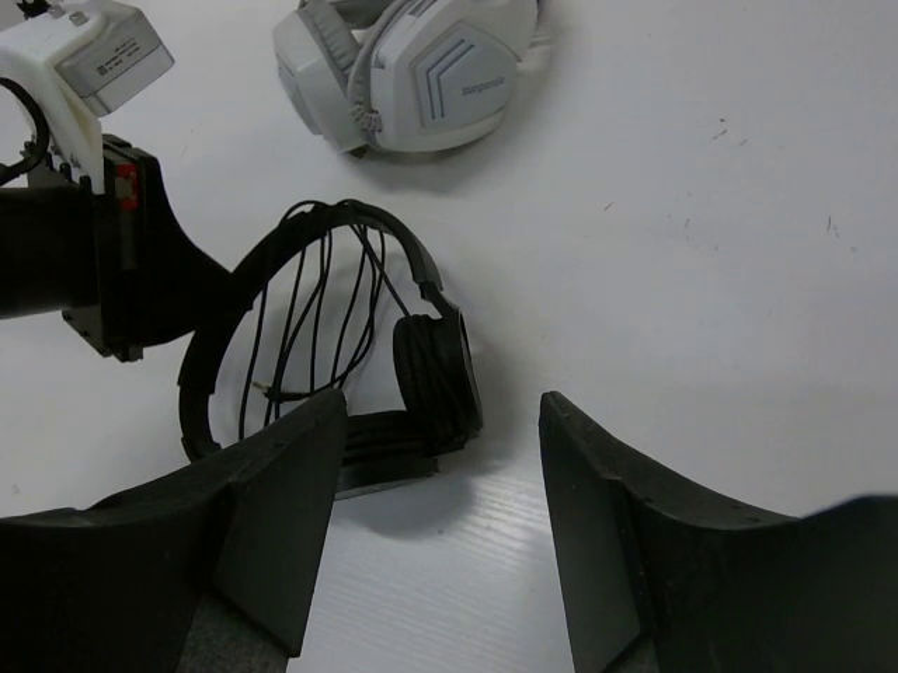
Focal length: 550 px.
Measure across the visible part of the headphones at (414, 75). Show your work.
Actual size ≈ 15.2 cm
Edge pixels: (279, 75), (515, 75)
Size in the image = 515 − 279 = 236 px
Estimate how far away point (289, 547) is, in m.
0.102
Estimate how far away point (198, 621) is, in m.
0.069
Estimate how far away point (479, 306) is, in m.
0.329
